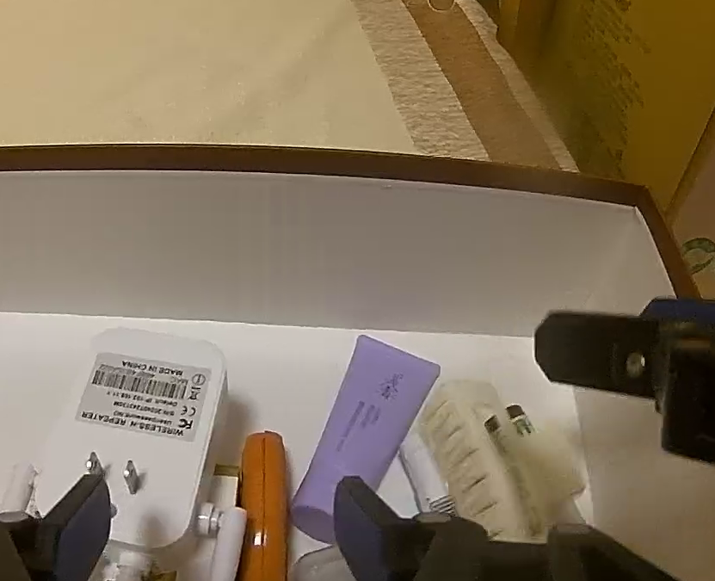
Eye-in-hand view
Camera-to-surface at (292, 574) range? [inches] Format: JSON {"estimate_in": 9.8}
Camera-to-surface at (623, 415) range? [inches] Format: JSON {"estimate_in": 11.0}
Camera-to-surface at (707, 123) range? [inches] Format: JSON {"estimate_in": 13.6}
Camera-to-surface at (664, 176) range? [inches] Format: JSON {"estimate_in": 15.6}
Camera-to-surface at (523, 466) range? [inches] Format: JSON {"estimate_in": 10.2}
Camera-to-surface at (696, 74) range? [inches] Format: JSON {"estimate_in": 13.7}
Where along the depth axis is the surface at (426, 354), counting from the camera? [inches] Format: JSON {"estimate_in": 13.2}
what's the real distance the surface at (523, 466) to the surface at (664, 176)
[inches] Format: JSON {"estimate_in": 9.7}
